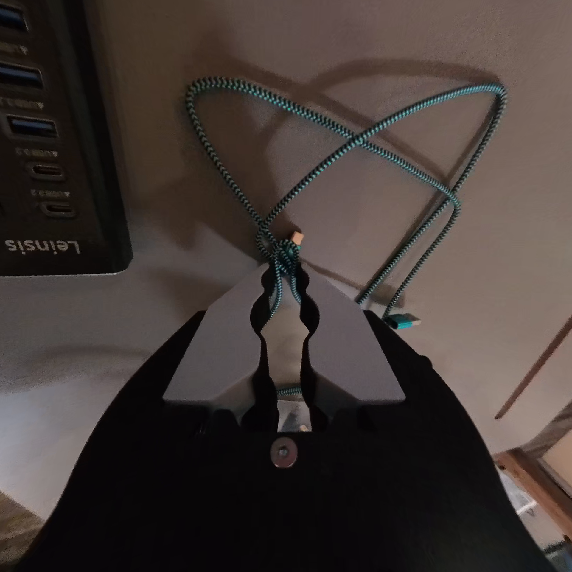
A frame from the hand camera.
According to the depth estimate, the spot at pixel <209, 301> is 16 centimetres from the camera.
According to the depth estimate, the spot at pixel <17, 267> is 10 centimetres from the camera.
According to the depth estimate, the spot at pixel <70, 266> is 10 centimetres from the camera.
